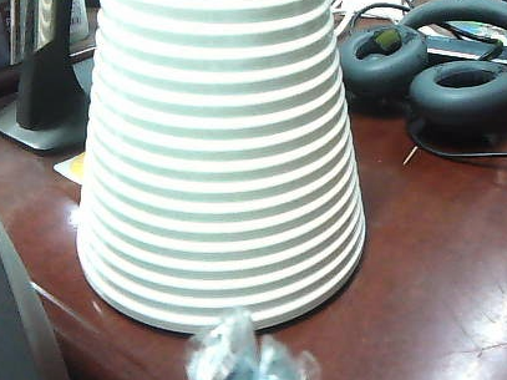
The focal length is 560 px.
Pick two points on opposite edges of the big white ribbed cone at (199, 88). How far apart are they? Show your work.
Physical size ~ 12.0 cm
Edges: (92, 88), (343, 88)
Apparent size = 343 - 92 = 251 px
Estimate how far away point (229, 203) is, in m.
0.25
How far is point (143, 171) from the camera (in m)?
0.25
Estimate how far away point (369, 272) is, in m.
0.33
